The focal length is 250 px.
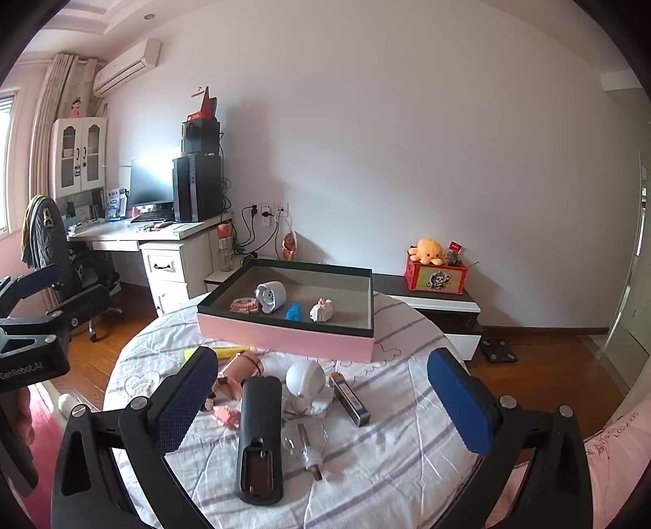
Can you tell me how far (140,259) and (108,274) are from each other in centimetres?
43.7

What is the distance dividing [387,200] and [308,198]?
45.5 centimetres

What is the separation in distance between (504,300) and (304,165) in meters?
1.629

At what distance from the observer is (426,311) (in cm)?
115.6

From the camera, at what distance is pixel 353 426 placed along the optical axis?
24.9 centimetres

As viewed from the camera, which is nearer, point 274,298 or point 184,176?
point 274,298

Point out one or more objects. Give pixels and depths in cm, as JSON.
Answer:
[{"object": "black remote", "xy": [260, 426], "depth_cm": 21.6}, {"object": "slim box", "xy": [350, 399], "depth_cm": 26.7}, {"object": "round table", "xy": [407, 448], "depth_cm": 21.4}, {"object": "pink tray", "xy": [285, 338], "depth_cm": 36.0}, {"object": "blue marker", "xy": [293, 311], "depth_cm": 44.6}]

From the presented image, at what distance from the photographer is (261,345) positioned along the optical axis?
37.3cm

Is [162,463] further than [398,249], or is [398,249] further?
[398,249]

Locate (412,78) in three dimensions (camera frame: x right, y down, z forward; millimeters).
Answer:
(537, -1173, 1048)

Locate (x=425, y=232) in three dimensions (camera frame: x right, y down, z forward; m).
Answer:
(0.623, -0.272, 1.384)

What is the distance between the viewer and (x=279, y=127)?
127.7 centimetres

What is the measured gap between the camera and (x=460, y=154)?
1173 mm

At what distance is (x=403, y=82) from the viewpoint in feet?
3.508

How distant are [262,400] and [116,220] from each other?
2224 millimetres

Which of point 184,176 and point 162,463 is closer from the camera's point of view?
point 162,463

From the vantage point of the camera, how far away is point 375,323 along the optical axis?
44.6cm

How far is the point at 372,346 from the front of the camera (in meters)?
0.342
